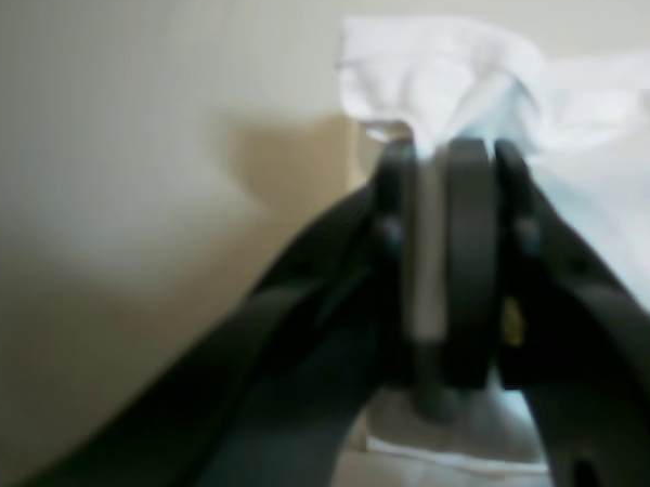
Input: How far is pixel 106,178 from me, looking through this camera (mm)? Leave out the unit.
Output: 273
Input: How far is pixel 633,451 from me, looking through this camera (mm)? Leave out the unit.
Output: 60
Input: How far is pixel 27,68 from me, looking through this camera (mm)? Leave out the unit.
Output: 302
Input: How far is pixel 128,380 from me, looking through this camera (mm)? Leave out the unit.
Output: 260
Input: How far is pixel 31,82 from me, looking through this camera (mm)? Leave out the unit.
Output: 300
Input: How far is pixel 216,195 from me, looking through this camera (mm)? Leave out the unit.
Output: 240
